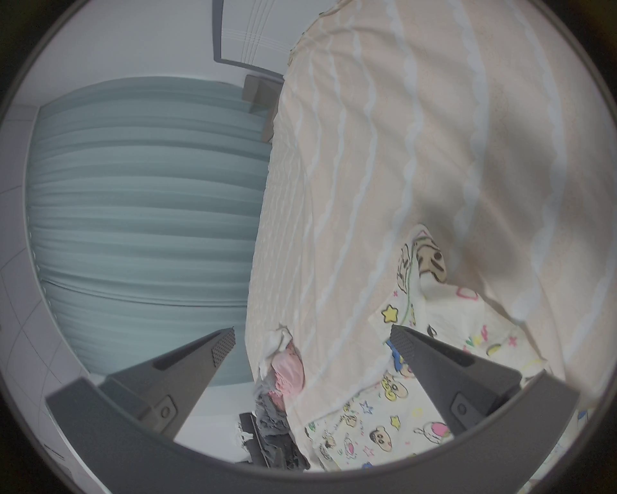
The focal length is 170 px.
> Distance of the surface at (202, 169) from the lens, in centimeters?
Depth: 93.6 cm.
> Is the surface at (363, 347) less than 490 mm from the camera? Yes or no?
Yes
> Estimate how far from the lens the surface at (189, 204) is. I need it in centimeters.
The camera is 97.5 cm from the surface at (189, 204).
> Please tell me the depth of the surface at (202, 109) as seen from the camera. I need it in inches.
The camera is 31.9 in from the surface at (202, 109).
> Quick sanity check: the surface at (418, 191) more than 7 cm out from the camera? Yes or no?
Yes
